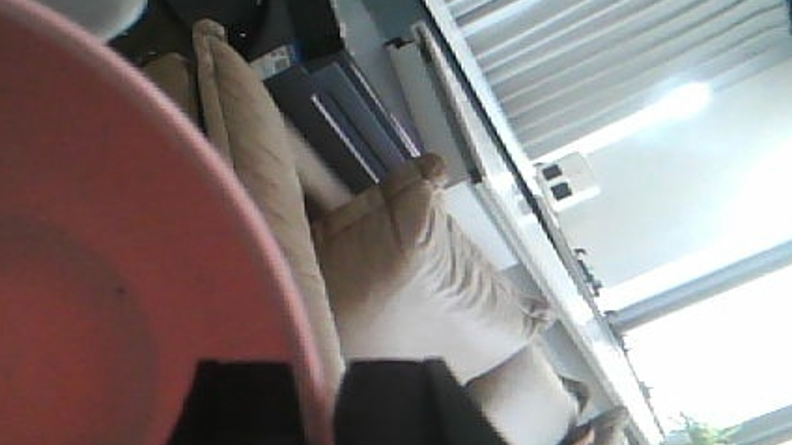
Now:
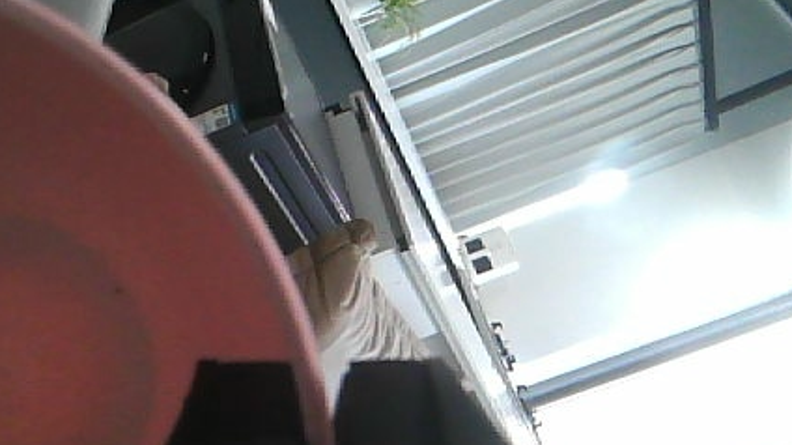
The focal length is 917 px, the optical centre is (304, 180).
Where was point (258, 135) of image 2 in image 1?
[319, 75]
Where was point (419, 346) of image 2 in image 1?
[499, 278]
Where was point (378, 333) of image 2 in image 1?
[456, 268]
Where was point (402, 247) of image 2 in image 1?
[475, 179]
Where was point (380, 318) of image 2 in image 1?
[457, 253]
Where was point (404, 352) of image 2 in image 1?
[483, 285]
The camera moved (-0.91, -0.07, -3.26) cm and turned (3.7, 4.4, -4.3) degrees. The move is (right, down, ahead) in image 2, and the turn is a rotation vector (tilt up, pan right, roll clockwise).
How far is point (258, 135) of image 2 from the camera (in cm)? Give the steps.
Same point in image 1: (319, 75)
Lens distortion: small
Without the rotation = (319, 75) rotated by (-3.7, -4.4, 4.3) degrees = (254, 133)
Shift in x = 254 − 258 = -4 px, too small to triangulate
Estimated depth ≈ 186.0 cm
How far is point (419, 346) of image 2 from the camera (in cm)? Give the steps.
Same point in image 1: (499, 278)
Lens distortion: small
Without the rotation = (499, 278) rotated by (-3.7, -4.4, 4.3) degrees = (418, 348)
Shift in y = 348 − 346 = 2 px, too small to triangulate
Estimated depth ≈ 220.2 cm
